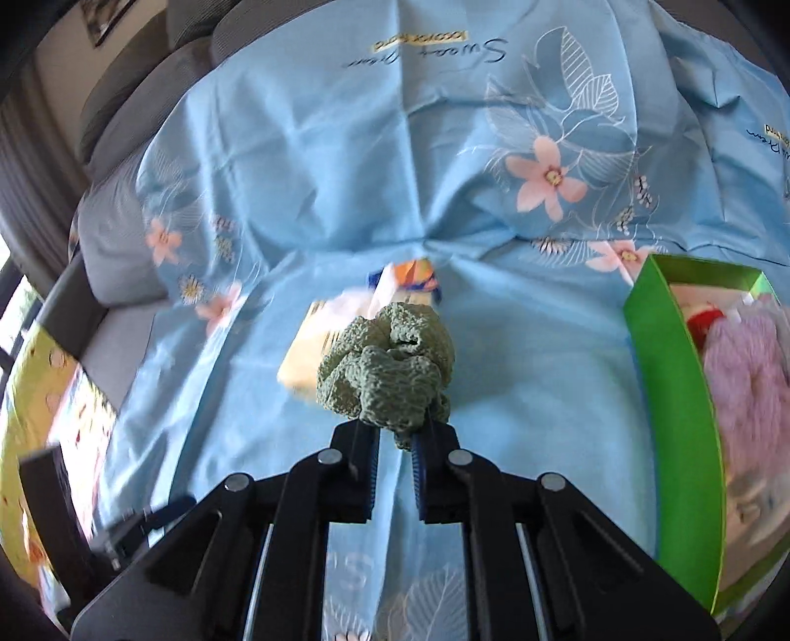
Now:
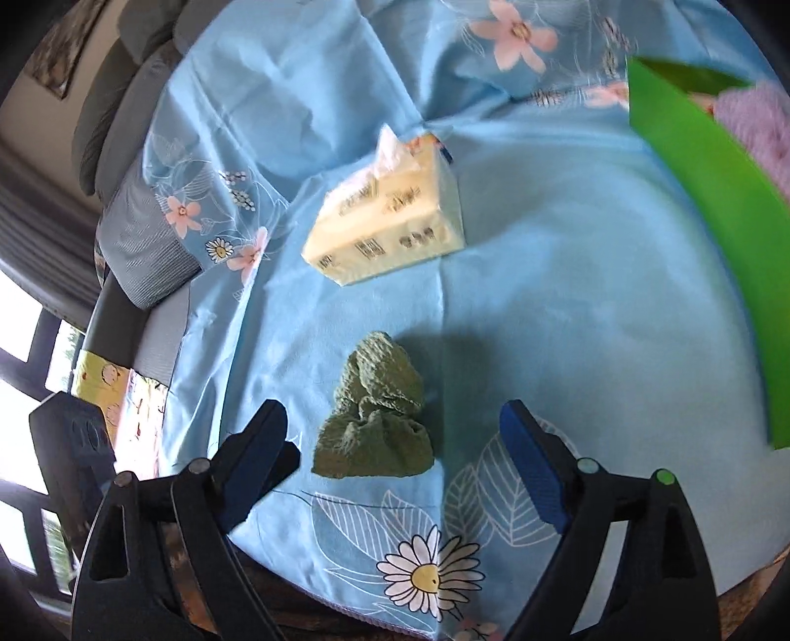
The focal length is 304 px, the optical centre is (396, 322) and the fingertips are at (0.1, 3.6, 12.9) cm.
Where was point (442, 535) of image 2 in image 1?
[372, 636]
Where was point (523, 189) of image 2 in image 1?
[499, 361]
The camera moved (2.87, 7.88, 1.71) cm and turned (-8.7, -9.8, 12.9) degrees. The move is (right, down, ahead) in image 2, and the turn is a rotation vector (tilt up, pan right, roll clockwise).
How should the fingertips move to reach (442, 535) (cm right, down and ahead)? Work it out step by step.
Match in image 1: (372, 636)
Lens distortion: too large to triangulate
Depth by eye ≈ 13.5 cm
Right of the camera ≈ 2.5 cm
Down from the camera ≈ 11.7 cm
Offset = (right, down, depth) − fingertips = (2.5, 11.7, 13.5) − (0.1, 3.6, 12.9) = (2.4, 8.1, 0.6) cm
Between the fingers? no
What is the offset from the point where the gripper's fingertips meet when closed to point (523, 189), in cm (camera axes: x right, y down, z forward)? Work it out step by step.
Match in image 1: (499, 361)
Lens distortion: too large to triangulate
Depth by eye ≈ 20.7 cm
Right of the camera ≈ 10.0 cm
Down from the camera ≈ -10.5 cm
Offset = (right, down, depth) − fingertips = (10.0, -10.5, 20.7) − (0.1, 3.6, 12.9) = (9.9, -14.1, 7.8) cm
Between the fingers? no
